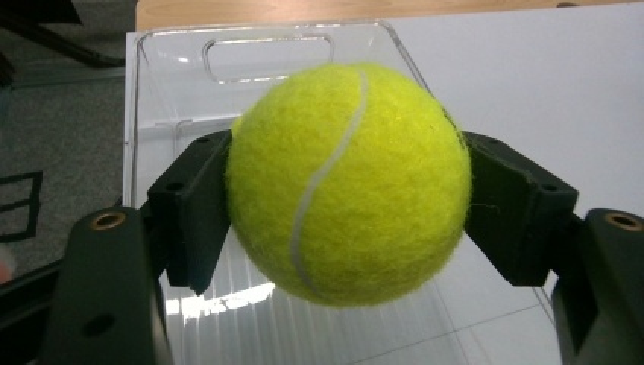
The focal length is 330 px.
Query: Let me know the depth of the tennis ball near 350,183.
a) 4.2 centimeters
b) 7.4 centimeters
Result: b
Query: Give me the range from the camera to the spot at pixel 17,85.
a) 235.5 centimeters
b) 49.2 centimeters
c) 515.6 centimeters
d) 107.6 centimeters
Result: d
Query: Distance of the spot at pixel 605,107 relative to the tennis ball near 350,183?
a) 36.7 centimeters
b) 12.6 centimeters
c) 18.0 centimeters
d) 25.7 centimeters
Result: a
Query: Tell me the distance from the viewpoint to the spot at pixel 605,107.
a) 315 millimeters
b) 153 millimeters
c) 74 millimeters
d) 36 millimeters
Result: a
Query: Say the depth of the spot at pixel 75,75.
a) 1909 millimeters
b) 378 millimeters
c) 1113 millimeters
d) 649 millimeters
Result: c
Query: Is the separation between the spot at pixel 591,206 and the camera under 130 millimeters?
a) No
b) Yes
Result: a
